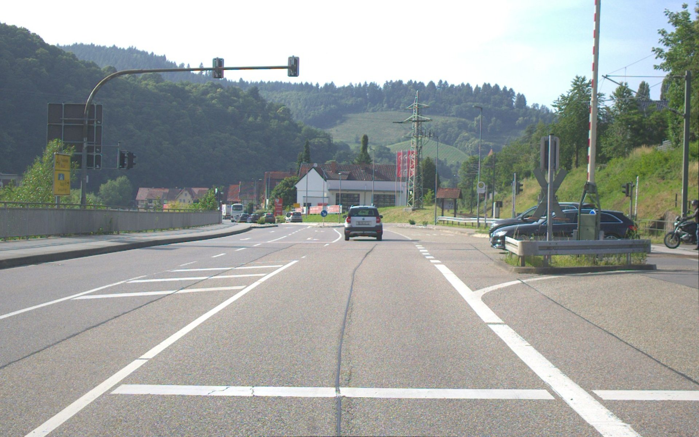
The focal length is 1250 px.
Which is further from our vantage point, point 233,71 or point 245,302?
point 233,71

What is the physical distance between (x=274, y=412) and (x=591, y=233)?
21.3 metres

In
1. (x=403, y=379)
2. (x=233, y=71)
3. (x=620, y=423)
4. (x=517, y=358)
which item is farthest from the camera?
(x=233, y=71)

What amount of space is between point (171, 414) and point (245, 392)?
1086 mm

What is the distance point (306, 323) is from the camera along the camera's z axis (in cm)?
1539

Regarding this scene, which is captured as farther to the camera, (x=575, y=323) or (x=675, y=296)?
(x=675, y=296)

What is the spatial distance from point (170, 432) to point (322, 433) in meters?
0.98

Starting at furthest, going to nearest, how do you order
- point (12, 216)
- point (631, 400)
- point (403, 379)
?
point (12, 216)
point (403, 379)
point (631, 400)

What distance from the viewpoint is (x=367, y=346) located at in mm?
13142

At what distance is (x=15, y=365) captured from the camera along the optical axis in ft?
36.5

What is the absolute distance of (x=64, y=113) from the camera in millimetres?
49498

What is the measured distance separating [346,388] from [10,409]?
109 inches

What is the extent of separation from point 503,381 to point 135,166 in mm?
39840

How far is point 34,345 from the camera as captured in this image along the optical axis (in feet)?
41.8

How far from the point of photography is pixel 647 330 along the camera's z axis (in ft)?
49.1

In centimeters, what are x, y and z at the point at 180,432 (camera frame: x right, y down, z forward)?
(-108, 141, 813)

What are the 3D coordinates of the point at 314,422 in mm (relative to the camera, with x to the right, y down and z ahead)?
(-221, 1412, 8496)

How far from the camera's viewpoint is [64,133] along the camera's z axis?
49.5 metres

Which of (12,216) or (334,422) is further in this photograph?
(12,216)

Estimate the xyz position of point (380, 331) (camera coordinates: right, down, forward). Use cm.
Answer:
(39, 137, 1464)

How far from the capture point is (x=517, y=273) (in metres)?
26.6

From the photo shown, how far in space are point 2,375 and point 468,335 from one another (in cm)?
567

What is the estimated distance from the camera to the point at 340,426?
331 inches
